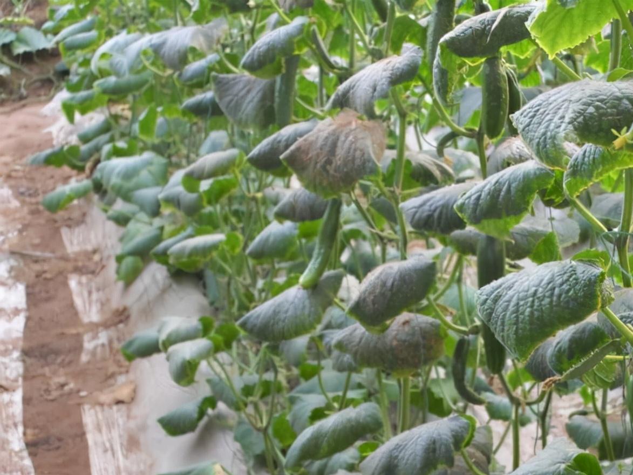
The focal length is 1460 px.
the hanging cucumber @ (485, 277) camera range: 1.9m.
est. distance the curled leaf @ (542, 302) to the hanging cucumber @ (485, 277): 0.4m.
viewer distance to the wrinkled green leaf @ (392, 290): 1.9m.
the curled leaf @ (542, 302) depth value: 1.5m.
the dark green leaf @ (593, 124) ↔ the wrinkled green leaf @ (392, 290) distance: 0.6m.
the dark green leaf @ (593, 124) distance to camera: 1.4m.
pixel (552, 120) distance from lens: 1.4m.
